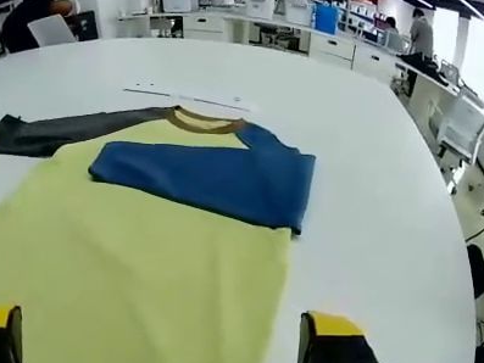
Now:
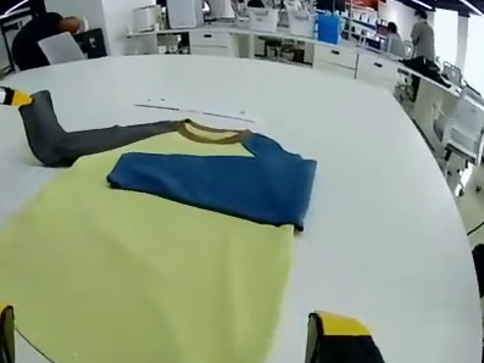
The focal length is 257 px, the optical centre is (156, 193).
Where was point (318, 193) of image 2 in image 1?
[316, 191]
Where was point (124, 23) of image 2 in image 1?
[117, 6]
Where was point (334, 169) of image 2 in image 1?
[333, 165]
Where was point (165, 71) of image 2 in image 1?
[156, 55]
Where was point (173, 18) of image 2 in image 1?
[167, 2]
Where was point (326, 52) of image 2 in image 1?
[322, 42]
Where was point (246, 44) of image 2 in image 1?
[241, 30]
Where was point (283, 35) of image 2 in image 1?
[279, 23]
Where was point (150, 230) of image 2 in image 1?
[135, 229]
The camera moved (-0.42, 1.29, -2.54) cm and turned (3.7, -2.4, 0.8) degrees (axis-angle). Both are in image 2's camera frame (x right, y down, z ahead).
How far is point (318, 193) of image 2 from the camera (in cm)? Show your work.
Match in image 1: (316, 191)
Lens distortion: too large to triangulate
Depth ≈ 30.0 cm
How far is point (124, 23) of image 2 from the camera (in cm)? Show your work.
Match in image 1: (117, 6)
Lens distortion: too large to triangulate
Depth ≈ 250.6 cm
